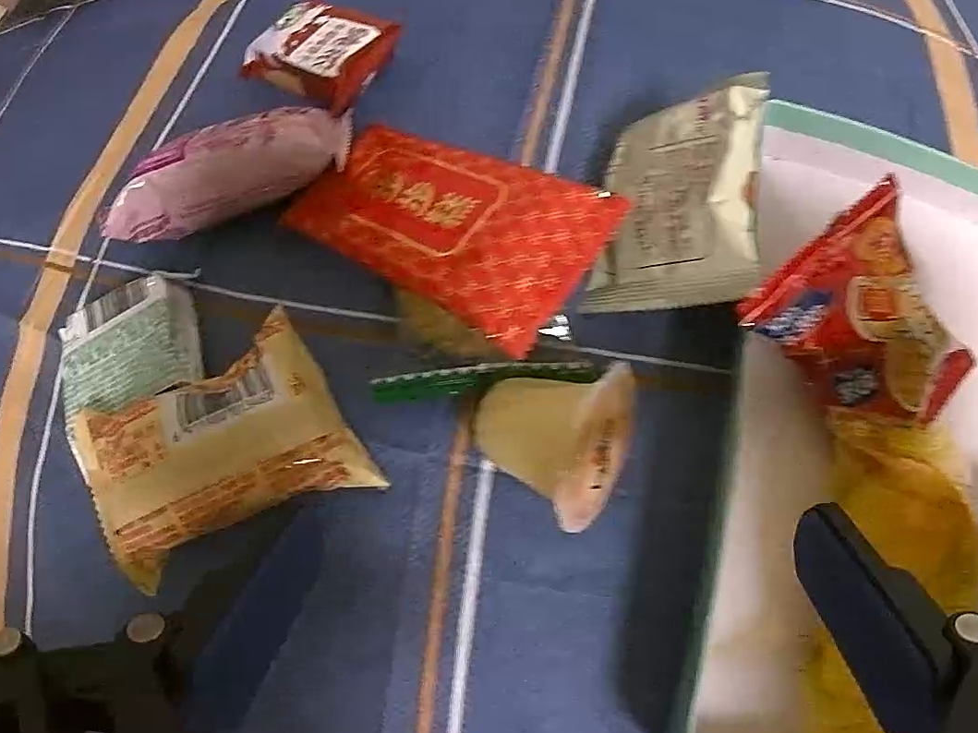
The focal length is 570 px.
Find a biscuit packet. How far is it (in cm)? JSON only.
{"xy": [687, 163], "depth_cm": 17.2}
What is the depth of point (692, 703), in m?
0.128
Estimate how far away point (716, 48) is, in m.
0.235
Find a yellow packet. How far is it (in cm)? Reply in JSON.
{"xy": [185, 463], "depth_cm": 13.5}
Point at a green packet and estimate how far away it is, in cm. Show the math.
Position in the image: (441, 380)
Endpoints: (371, 388), (594, 366)
Apparent size = √((594 - 371)² + (388 - 366)²) = 224 px
Physical size ≈ 7.1 cm
Depth = focal length × physical size / apparent size = 570 × 7.1 / 224 = 18.1 cm
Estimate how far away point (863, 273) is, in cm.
15.0
